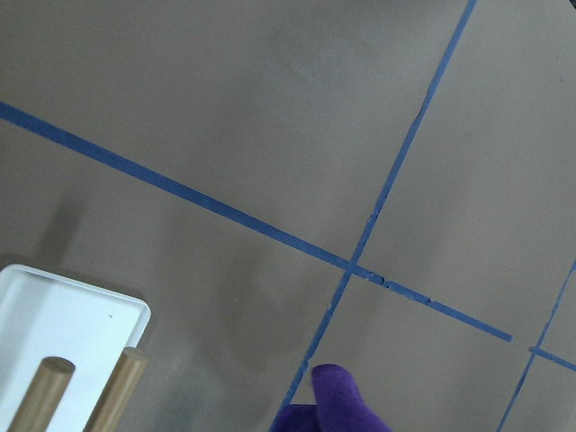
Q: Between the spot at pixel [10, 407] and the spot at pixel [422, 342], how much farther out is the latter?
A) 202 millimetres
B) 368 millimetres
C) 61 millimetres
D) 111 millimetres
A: A
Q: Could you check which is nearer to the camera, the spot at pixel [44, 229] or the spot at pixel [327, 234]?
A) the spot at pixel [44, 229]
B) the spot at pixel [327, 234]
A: A
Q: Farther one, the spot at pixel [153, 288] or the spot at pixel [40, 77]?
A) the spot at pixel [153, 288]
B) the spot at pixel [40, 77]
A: A
